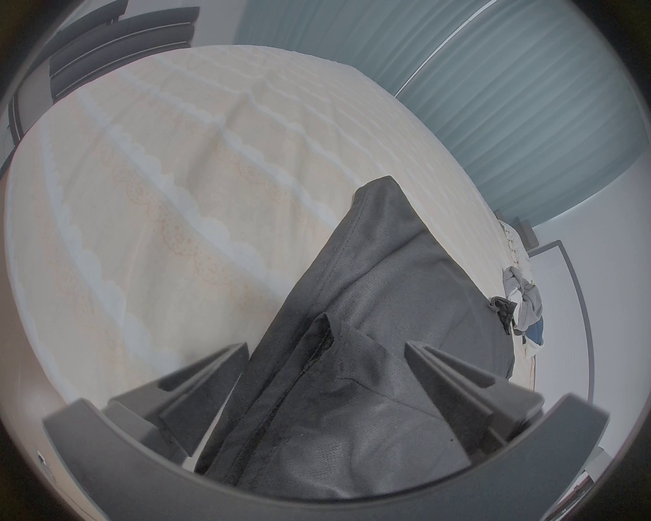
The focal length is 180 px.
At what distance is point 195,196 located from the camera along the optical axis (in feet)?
0.330

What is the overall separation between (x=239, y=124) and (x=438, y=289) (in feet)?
0.932

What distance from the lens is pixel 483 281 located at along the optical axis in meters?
0.309

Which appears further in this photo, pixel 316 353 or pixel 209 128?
pixel 209 128

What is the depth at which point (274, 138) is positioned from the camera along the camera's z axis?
15.6 centimetres

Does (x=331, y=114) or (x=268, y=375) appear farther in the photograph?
(x=331, y=114)

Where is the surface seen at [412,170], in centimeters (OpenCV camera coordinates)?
(17.1, -17.5, 29.9)

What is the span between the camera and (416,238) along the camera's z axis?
0.616ft

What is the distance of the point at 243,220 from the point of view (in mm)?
114

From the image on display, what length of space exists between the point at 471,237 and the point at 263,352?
1.623 feet

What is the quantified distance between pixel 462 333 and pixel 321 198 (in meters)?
0.248

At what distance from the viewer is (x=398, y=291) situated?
15.0 centimetres

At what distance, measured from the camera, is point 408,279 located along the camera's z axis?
0.162 meters

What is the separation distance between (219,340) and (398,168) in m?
0.328

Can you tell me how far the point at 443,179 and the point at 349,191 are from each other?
41.2cm

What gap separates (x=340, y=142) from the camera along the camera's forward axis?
21.0 centimetres

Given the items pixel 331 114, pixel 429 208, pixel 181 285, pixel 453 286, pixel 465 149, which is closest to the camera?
pixel 181 285

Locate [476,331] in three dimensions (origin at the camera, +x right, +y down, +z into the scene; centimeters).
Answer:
(24.2, 11.3, 21.4)

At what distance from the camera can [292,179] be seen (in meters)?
0.148

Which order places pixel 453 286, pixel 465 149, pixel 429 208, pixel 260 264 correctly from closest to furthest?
pixel 260 264 < pixel 453 286 < pixel 429 208 < pixel 465 149

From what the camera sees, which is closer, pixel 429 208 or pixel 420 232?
pixel 420 232

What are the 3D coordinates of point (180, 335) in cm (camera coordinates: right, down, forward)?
(-7.6, 4.0, 7.3)

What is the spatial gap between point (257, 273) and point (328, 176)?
0.407 ft
